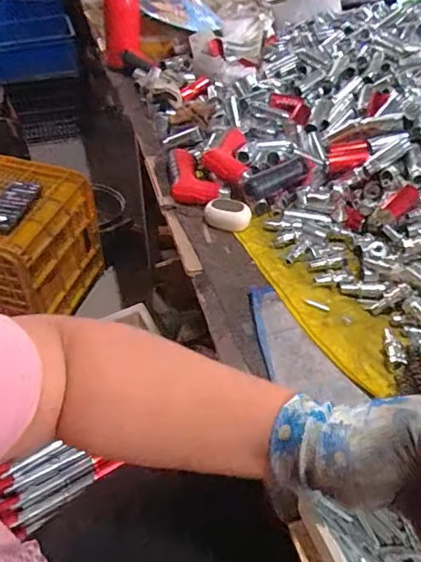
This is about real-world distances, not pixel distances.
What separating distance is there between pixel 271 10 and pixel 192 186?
679 millimetres

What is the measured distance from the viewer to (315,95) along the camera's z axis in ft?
2.73

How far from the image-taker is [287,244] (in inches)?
24.56

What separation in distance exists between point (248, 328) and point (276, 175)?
0.25 m

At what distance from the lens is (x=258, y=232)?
0.65 m

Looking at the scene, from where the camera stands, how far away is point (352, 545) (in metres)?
0.36

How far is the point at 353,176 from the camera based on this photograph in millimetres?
672

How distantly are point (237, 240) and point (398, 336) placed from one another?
241 mm

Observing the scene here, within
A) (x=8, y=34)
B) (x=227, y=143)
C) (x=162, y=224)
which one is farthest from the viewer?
(x=8, y=34)

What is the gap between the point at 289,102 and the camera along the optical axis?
798 millimetres

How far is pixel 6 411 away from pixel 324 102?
2.398 feet

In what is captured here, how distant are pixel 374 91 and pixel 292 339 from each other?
1.721 feet

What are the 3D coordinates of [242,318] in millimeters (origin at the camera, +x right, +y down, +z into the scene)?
(38, 42, 534)

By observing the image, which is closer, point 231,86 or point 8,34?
point 231,86

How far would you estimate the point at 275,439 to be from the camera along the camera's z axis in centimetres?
30.9

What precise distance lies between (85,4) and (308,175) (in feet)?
3.76

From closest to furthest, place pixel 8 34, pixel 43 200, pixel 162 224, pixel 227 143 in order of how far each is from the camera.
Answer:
1. pixel 227 143
2. pixel 43 200
3. pixel 162 224
4. pixel 8 34

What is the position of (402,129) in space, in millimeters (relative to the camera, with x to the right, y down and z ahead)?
(286, -226, 665)

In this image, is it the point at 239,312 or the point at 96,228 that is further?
the point at 96,228

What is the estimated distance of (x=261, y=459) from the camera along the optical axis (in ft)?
1.06

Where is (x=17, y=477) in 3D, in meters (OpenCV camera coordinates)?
(-0.368, 0.376, 0.959)

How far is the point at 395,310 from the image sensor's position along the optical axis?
21.16 inches

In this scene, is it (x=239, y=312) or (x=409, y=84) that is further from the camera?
(x=409, y=84)
